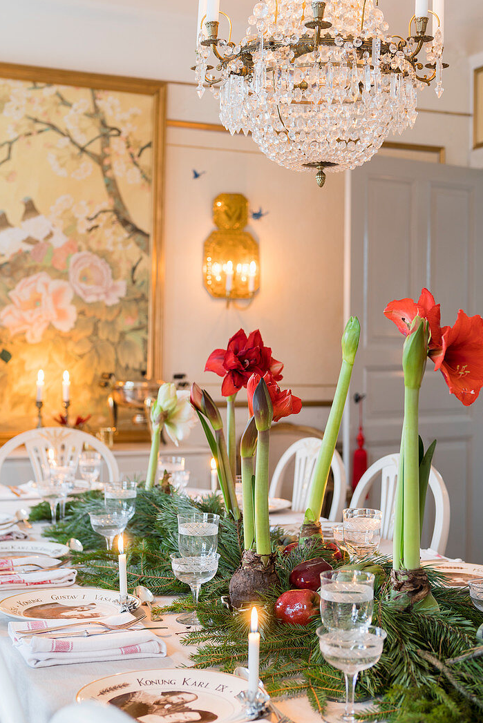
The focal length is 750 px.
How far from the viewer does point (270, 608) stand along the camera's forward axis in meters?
1.16

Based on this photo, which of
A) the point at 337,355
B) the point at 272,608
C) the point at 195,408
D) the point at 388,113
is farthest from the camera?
the point at 337,355

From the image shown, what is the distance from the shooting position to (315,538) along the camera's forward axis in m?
1.39

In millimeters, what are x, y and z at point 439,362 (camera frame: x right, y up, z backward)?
(278, -1, -1052)

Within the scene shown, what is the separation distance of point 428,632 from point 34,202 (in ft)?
10.5

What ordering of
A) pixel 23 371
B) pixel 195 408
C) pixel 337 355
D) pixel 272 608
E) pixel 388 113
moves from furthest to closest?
pixel 337 355, pixel 23 371, pixel 388 113, pixel 195 408, pixel 272 608

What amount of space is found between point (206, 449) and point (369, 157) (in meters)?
1.73

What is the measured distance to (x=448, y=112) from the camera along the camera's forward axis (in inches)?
176

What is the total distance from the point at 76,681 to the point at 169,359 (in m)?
2.98

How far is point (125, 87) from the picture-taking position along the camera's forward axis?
384cm

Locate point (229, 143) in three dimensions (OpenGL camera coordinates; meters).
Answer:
(-0.07, 1.19, -4.09)

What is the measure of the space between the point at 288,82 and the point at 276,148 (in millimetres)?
255

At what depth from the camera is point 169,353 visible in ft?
13.1

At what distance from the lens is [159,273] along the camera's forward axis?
12.8 ft

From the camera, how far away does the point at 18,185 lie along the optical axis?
12.1ft

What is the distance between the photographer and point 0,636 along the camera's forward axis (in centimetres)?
123

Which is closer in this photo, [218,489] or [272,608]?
[272,608]

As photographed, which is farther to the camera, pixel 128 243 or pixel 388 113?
pixel 128 243

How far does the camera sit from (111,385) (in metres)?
3.74

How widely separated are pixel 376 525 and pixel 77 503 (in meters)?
1.05

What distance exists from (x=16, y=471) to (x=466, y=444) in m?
2.51

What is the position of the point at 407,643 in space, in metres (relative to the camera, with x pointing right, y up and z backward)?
(0.22, -0.38, -1.00)

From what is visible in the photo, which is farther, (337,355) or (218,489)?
(337,355)
